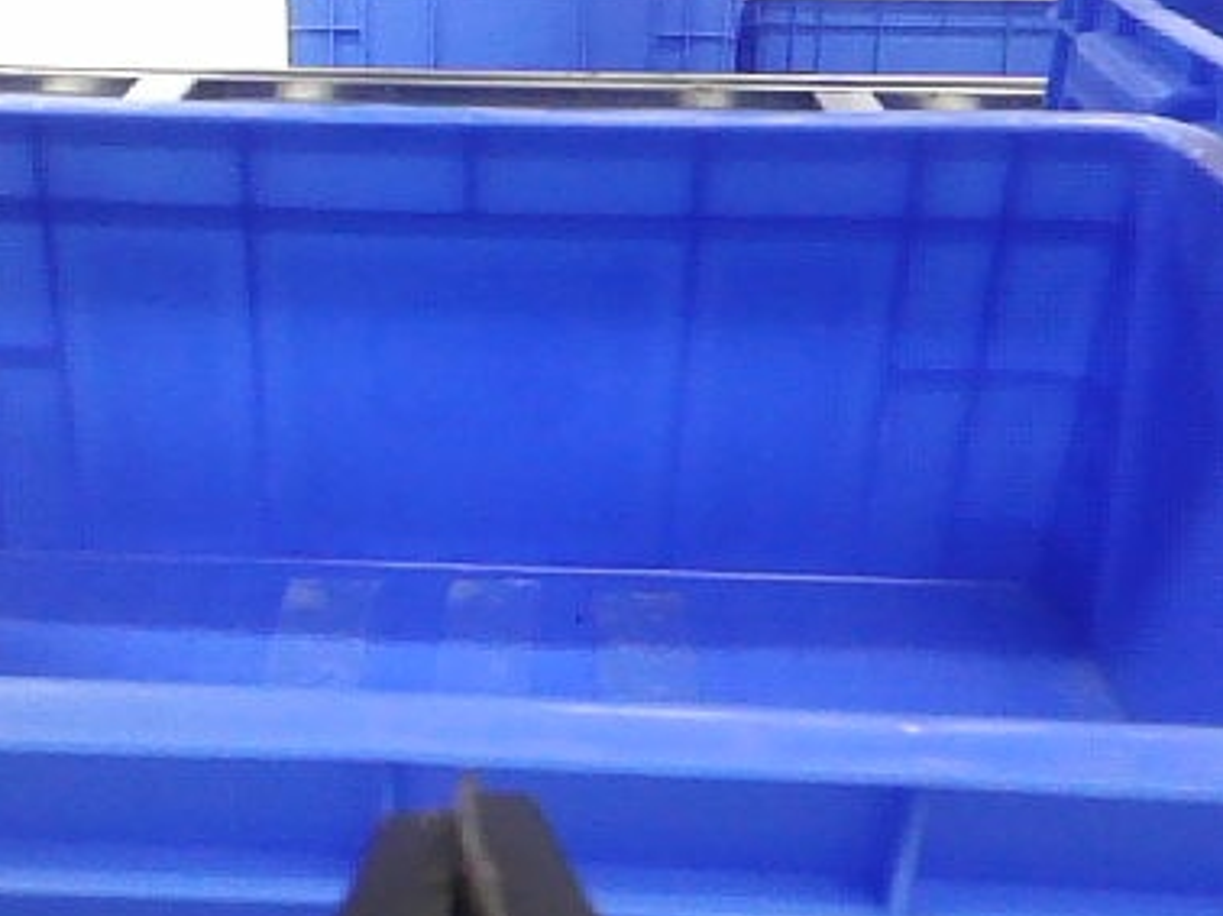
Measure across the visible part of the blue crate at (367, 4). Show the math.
Physical size ~ 42.4 cm
Edge pixels: (288, 2), (738, 7)
Apparent size = sqrt((738 - 288)**2 + (7 - 2)**2) = 450 px
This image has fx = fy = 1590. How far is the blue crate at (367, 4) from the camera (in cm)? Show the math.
Depth = focal length * physical size / apparent size = 1590 * 42.4 / 450 = 149.8 cm
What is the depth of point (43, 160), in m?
0.495
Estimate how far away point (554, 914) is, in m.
0.095
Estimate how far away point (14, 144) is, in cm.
49.4
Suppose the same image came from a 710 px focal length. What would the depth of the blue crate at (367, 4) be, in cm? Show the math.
Depth = focal length * physical size / apparent size = 710 * 42.4 / 450 = 66.9 cm
